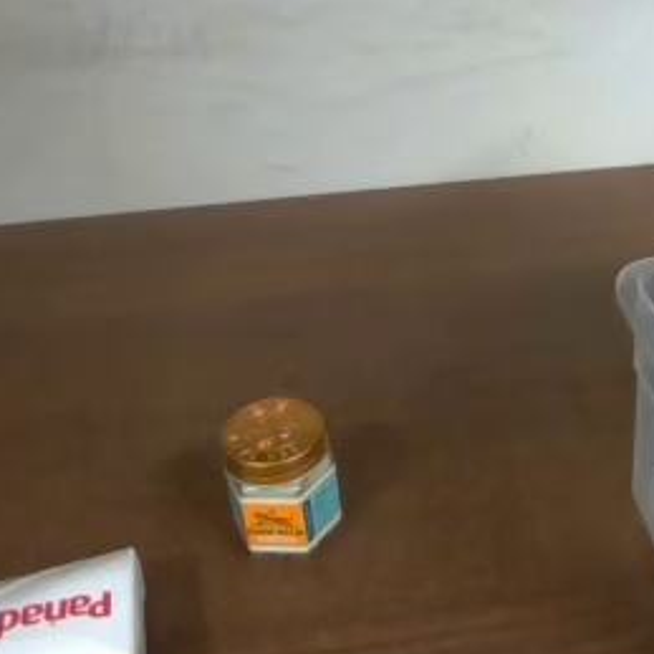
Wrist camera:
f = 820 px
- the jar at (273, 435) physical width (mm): 39
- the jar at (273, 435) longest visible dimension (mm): 59
